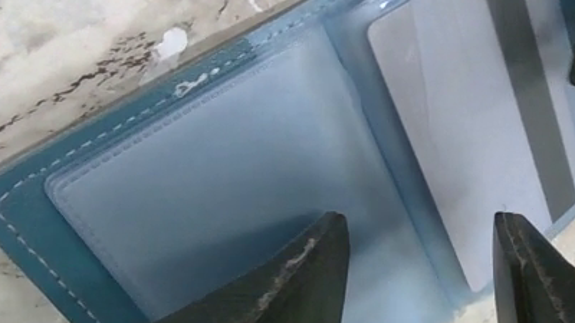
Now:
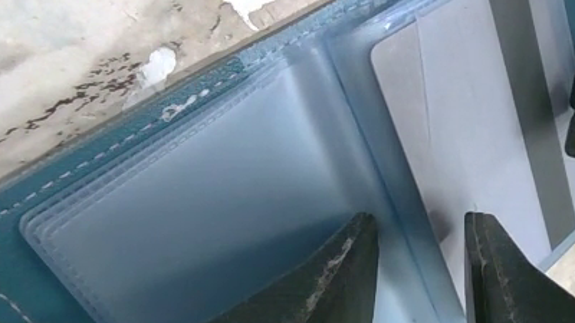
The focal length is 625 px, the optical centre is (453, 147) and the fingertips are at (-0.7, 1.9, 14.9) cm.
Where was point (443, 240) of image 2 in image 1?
[447, 214]
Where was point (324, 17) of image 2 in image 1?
[324, 0]
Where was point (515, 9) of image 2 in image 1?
out of view
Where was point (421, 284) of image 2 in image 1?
[426, 257]
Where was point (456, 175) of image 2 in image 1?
[455, 149]
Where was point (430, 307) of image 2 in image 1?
[435, 280]
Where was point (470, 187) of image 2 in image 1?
[470, 161]
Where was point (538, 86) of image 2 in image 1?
[534, 65]
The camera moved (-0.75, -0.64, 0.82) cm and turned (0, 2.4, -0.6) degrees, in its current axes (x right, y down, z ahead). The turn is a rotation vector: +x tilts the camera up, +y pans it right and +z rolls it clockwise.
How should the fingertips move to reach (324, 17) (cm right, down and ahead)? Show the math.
Match in image 1: (324, 0)
Lens distortion: small
With the camera's turn undone = (324, 0) rotated by (0, -2.4, 0.6) degrees = (298, -3)
Parallax in x = 298 - 324 = -26 px
Pixels from centre = 298 - 453 = -155 px
Depth = (focal length * move right - pixels from centre * move ahead) / parallax = (625 * (-0.75) - (-155) * 0.82) / (-26) = (-468.75 - (-127.1)) / (-26) = -341.65 / (-26) = 13.1 cm
Right of the camera = (x - centre x) * depth / focal length = (324 - 453) * 13.1 / 625 = -2.7 cm
Down from the camera = (y - centre y) * depth / focal length = (17 - 147) * 13.1 / 625 = -2.7 cm
Offset = (right, down, depth) - fingertips = (-2.7, -2.7, 13.1) - (-0.7, 1.9, 14.9) = (-2.0, -4.6, -1.8) cm
Between the fingers? no
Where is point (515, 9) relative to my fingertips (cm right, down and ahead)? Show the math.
Match in image 1: out of view, so can't triangulate
Estimated depth ~ 15.9 cm
Right of the camera = (x - centre x) * depth / focal length = (515 - 453) * 15.9 / 625 = 1.6 cm
Down from the camera = (y - centre y) * depth / focal length = (9 - 147) * 15.9 / 625 = -3.5 cm
Offset = (right, down, depth) - fingertips = (1.6, -3.5, 15.9) - (-0.7, 1.9, 14.9) = (2.3, -5.4, 1.0) cm
Between the fingers? no
